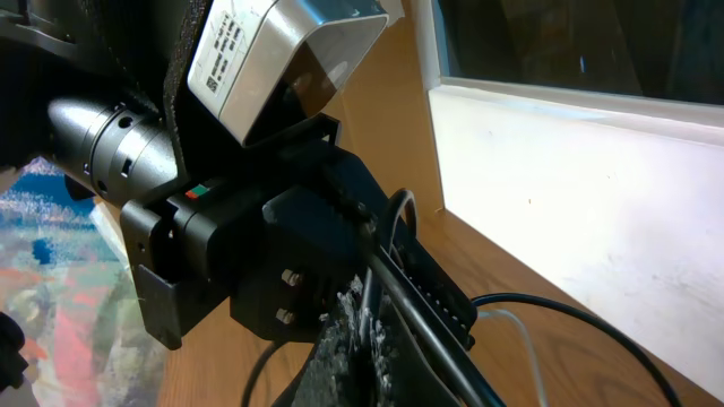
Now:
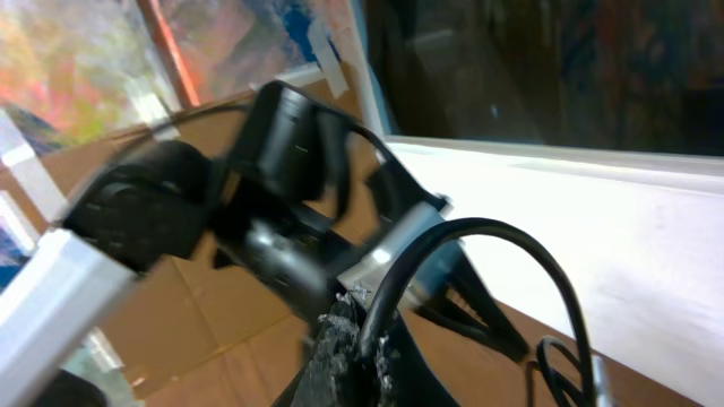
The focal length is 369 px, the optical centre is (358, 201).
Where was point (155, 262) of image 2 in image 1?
moved
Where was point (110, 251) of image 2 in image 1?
moved
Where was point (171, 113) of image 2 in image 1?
hidden
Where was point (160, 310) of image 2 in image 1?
hidden
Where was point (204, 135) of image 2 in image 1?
hidden
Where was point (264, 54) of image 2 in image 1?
out of view
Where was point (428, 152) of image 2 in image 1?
[487, 97]
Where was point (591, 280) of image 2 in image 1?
[671, 276]
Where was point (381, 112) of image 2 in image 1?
[441, 46]
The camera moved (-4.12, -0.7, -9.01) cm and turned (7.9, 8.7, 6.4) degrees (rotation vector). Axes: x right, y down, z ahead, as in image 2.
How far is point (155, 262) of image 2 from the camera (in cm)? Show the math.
Match in image 1: it moved, so can't triangulate
Depth by eye ≈ 21.7 cm
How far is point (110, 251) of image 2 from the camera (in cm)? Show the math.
Match in image 1: it moved, so can't triangulate
Depth by eye ≈ 21.2 cm
